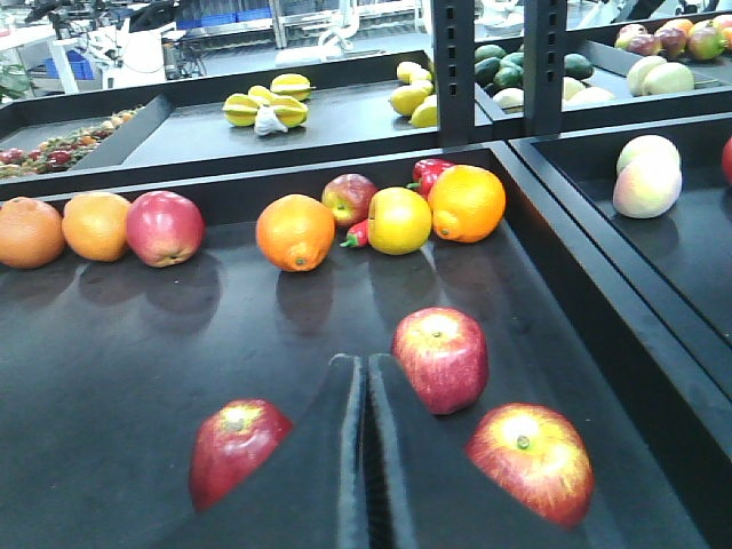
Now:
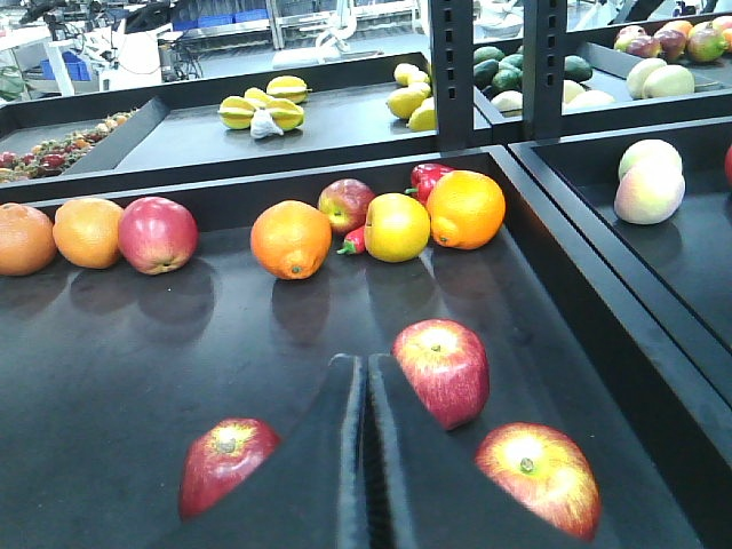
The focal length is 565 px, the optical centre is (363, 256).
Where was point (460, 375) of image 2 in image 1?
[460, 360]
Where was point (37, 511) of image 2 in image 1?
[50, 492]
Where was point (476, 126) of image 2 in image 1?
[477, 122]
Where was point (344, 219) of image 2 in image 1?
[348, 212]
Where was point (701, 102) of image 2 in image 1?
[700, 99]
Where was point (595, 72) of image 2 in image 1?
[595, 70]
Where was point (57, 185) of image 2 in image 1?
[65, 180]
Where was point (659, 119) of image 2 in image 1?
[658, 115]
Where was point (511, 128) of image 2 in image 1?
[512, 124]
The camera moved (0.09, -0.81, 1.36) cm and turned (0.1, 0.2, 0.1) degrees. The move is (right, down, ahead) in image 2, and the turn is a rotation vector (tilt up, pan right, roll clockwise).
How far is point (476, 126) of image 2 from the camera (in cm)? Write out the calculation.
Match in image 1: (477, 122)
Lens distortion: small
Without the rotation = (477, 122) rotated by (-0.1, -0.2, -0.1) degrees = (475, 123)
Parallax in y = 123 - 126 = -3 px, too small to triangulate
Depth ≈ 80.6 cm
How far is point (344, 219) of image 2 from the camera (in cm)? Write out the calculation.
Match in image 1: (348, 212)
Lens distortion: small
Without the rotation = (348, 212) rotated by (-0.1, -0.2, -0.1) degrees = (346, 213)
Parallax in y = 213 - 219 = -6 px, too small to triangulate
Depth ≈ 70.2 cm
